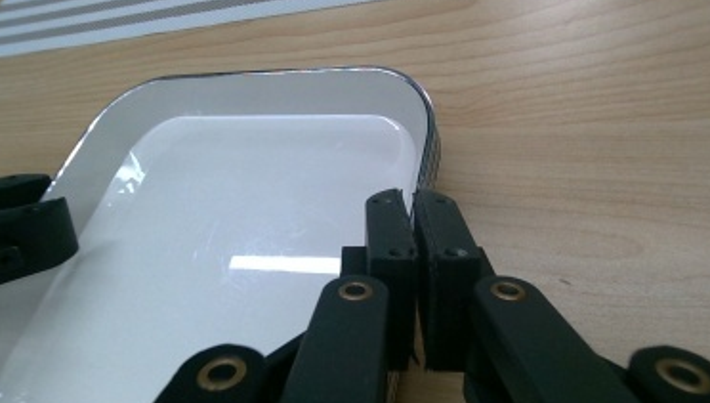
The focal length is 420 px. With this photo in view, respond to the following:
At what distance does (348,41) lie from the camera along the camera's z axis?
208mm

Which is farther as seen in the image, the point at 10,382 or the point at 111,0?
the point at 111,0

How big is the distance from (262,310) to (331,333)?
8.2cm

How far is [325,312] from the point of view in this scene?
0.06 meters

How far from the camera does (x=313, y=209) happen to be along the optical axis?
158mm

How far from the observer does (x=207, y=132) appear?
0.19m

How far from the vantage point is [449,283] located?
0.07 metres

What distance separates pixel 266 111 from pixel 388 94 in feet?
0.20

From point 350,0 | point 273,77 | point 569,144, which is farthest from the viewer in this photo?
point 350,0

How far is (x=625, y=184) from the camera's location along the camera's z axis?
0.423 ft

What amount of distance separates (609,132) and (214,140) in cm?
15.9

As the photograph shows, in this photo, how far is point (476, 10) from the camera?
19.1 cm

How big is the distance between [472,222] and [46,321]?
167 millimetres

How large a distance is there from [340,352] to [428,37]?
170 millimetres

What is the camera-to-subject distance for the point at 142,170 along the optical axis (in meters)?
0.19

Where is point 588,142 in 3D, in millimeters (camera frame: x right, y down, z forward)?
(81, -21, 140)

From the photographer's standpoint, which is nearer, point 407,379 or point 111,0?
point 407,379

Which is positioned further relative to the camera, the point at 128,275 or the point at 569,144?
the point at 128,275

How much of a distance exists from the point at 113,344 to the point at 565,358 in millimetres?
150

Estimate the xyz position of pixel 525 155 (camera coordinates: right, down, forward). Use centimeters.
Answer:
(6.1, -1.6, 14.5)

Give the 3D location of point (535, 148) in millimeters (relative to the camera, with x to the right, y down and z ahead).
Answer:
(65, -19, 146)

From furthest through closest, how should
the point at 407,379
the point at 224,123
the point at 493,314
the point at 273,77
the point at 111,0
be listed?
the point at 111,0 → the point at 224,123 → the point at 273,77 → the point at 407,379 → the point at 493,314

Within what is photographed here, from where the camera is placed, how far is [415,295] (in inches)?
3.08
